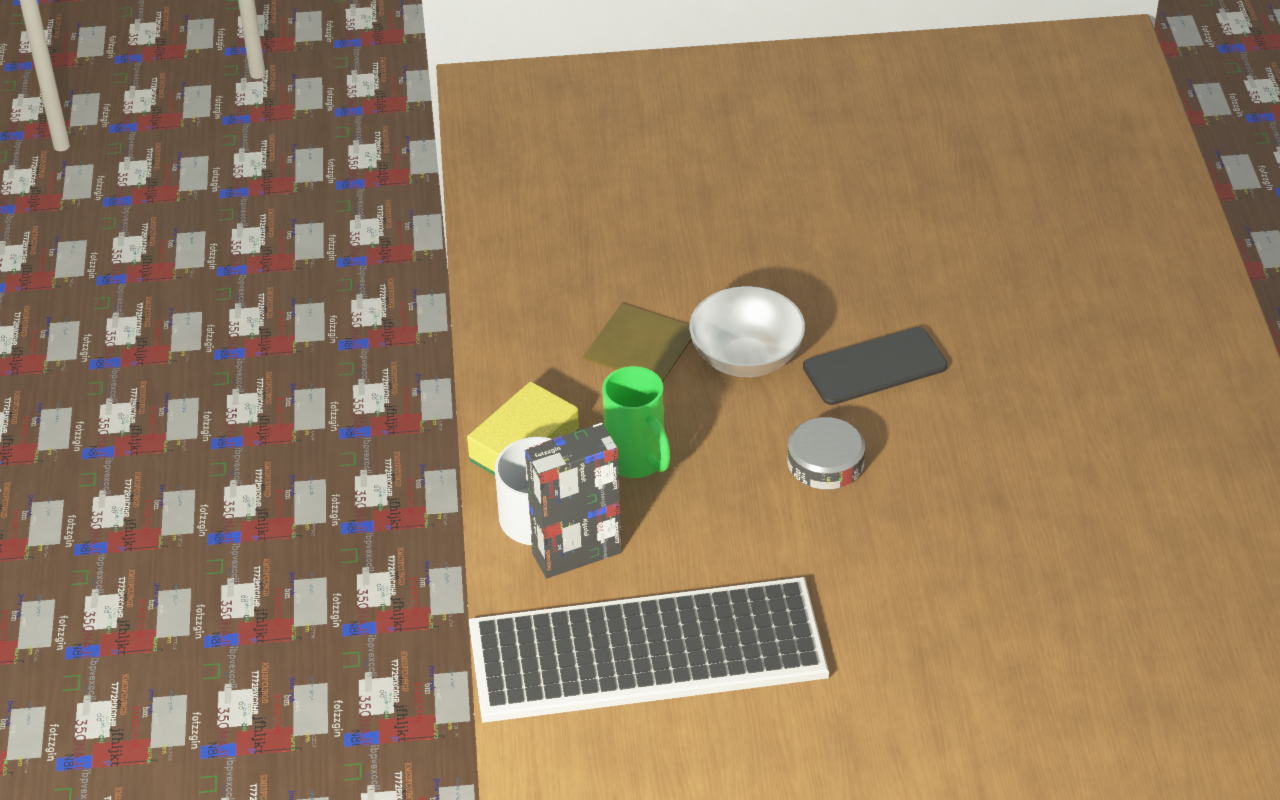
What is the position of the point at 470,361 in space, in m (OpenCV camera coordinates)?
(-0.197, -0.045, 2.990)

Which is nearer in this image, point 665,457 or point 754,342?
point 665,457

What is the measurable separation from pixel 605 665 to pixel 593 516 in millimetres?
166

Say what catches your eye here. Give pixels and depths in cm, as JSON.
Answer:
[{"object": "bowl", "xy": [747, 330], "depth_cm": 301.0}, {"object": "phone", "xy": [874, 365], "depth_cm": 296.1}]

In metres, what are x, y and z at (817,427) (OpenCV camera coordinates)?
(0.197, 0.030, 2.856)

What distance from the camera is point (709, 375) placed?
2.97 metres

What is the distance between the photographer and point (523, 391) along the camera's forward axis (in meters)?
2.90

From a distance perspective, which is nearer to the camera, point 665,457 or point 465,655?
point 665,457

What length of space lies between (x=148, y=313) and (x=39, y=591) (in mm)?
602

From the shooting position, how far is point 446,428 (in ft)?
13.22

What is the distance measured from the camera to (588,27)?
3.36 meters

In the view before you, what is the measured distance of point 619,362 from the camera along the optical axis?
297.9 cm

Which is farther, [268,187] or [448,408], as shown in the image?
[268,187]

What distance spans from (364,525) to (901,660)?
1405mm

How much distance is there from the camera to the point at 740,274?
3086mm

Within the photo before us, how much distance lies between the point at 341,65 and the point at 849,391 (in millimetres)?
2007

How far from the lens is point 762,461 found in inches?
112.97

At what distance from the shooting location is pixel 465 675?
3.68 m
